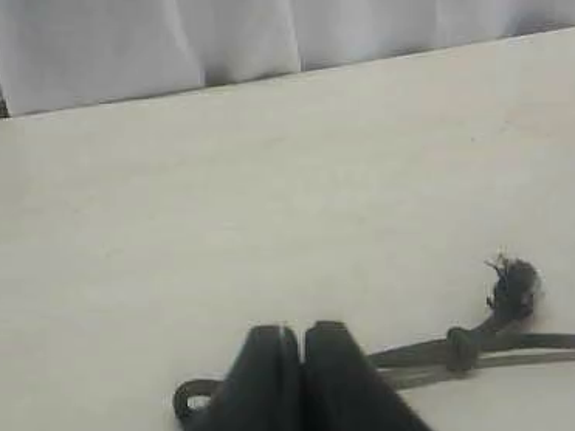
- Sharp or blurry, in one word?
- Blurry
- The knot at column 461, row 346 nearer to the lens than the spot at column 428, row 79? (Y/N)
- Y
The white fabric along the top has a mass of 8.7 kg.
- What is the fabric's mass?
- 8.7 kg
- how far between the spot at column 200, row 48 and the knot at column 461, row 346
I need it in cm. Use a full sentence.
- Measured point to point, the spot at column 200, row 48 and the knot at column 461, row 346 are 40.2 cm apart.
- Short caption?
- Dark knotted cord on a pale surface
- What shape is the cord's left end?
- A small rounded loop
